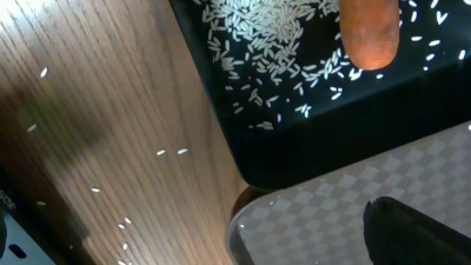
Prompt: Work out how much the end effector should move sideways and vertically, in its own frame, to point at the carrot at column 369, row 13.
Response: Right 91 millimetres; up 21 millimetres

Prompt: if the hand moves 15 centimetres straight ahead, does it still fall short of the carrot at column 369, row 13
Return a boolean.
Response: False

